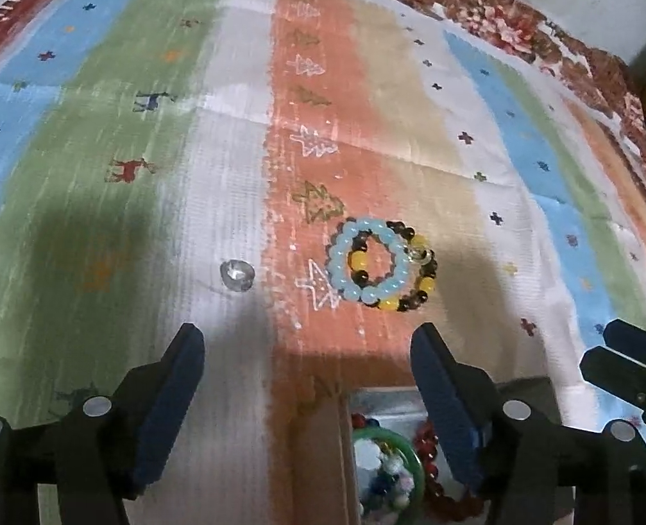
Query: What depth would a depth sensor at the camera report for the surface at x=73, y=442 (millimetres)? Reply in plain English.
Result: 61 millimeters from the camera.
Query: How far is it from the surface at x=245, y=475 over to the surface at x=287, y=504 (millimetres)? Reply in plain English.
Result: Just about 27 millimeters.
Query: How distant is the surface at x=247, y=174 from the surface at x=302, y=271 (millimetres)? Reply in plain English.
Result: That's roughly 87 millimeters.
Query: I want to know how far the surface at x=245, y=475 is from the camera. I need it in millimetres. Reply in plain English.
Result: Somewhere near 179 millimeters.
